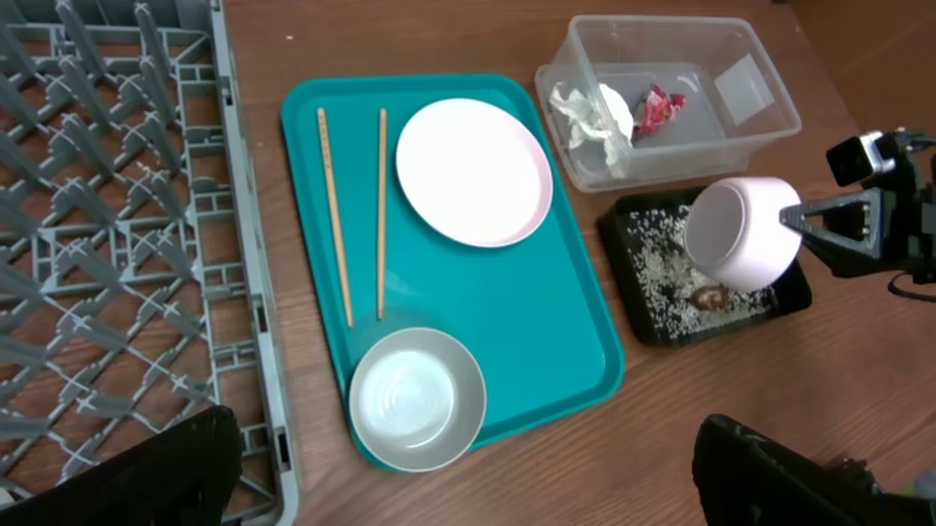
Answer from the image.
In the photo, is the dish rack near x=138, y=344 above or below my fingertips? In the photo, the dish rack near x=138, y=344 is above the fingertips.
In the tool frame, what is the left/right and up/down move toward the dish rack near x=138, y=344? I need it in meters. The sideways and vertical offset from the gripper's axis to the dish rack near x=138, y=344 is 0.272 m to the left and 0.157 m down.
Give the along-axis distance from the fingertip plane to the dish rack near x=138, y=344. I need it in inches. It's 9.7 in.
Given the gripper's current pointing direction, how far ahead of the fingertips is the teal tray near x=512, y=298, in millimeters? Roughly 380 mm ahead of the tips.
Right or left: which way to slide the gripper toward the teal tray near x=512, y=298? Easy: right.
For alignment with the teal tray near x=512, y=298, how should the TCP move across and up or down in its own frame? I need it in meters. The gripper should go 0.047 m to the right and 0.191 m down.
